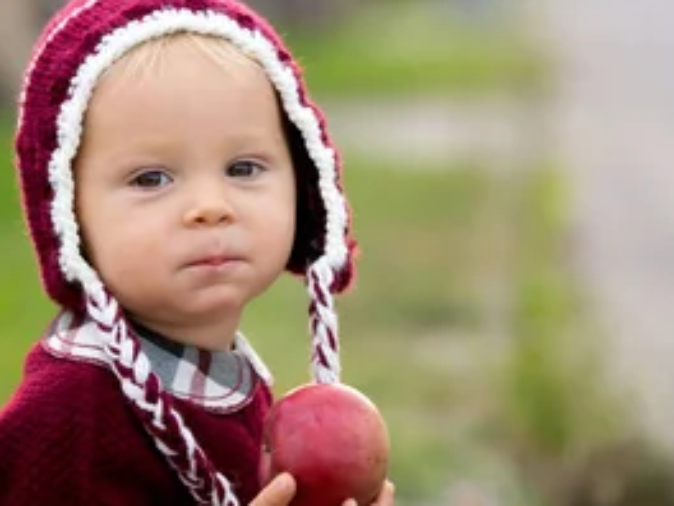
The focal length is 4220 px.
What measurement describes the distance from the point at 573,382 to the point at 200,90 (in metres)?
6.53

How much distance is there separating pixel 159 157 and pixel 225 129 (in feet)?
0.30

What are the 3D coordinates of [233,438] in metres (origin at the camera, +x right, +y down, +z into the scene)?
(-0.13, 0.22, 5.13)

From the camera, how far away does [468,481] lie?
10226 millimetres

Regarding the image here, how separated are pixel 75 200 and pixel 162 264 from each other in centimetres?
18

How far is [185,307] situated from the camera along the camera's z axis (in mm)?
5063

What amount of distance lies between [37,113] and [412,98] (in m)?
25.9

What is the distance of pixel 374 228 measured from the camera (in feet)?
58.7

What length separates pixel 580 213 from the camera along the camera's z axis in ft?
67.3

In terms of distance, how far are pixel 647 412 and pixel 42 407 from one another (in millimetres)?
7423

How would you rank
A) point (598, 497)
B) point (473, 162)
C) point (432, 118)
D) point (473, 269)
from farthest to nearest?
point (432, 118) → point (473, 162) → point (473, 269) → point (598, 497)

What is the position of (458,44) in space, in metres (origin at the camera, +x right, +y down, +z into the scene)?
(1.19, -2.04, 41.38)

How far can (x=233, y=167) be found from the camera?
16.9 feet

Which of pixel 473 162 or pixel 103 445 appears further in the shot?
pixel 473 162

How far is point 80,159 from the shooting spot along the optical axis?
201 inches

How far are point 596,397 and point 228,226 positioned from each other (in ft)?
21.2

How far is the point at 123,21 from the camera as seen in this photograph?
5.07m

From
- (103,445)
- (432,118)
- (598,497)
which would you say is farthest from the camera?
(432,118)

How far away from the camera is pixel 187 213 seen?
5.01 m

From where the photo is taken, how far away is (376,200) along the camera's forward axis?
1952 cm

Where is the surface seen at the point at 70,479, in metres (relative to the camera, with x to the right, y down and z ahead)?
(-0.31, 0.26, 4.84)

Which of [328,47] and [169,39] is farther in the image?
[328,47]
